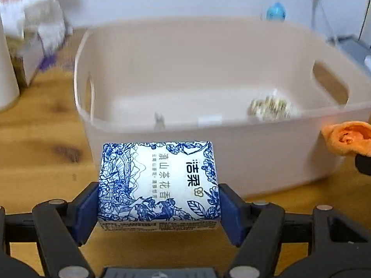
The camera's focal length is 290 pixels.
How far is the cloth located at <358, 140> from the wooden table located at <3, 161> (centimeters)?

I get 36.5 centimeters.

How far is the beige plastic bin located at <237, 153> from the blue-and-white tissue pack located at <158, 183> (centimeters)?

I get 9.2 centimeters.

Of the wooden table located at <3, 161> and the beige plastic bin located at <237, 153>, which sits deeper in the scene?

The wooden table, I'd say.

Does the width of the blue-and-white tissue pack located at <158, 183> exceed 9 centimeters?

No.

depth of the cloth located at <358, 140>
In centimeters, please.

The camera is 18.6 centimeters from the cloth located at <358, 140>.

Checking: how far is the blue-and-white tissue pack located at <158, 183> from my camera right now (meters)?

Roughly 0.143 meters from the viewpoint.

